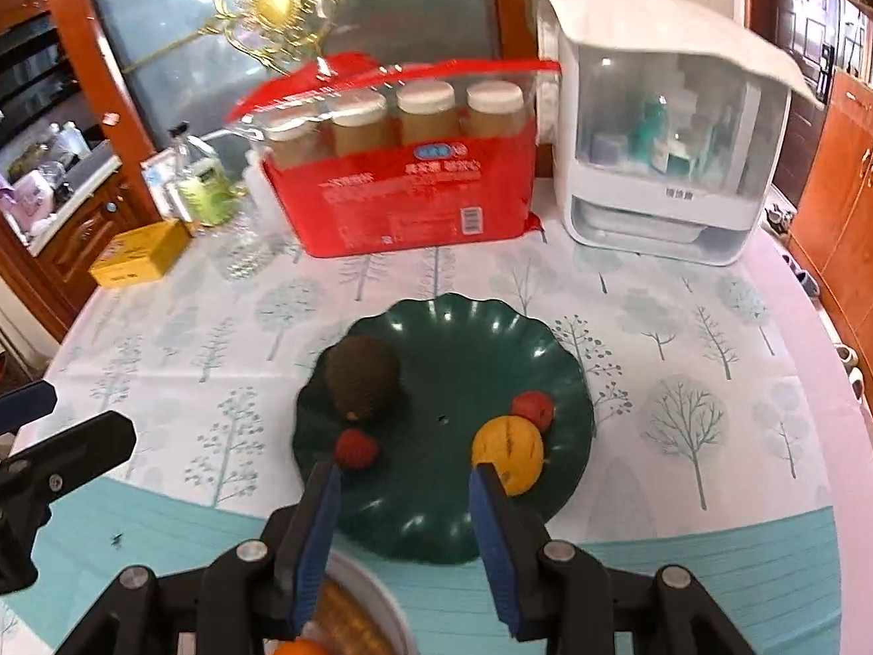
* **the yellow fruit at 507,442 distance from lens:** 256 millimeters
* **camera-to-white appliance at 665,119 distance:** 286 millimeters
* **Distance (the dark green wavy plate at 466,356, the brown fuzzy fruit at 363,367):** 99 millimeters
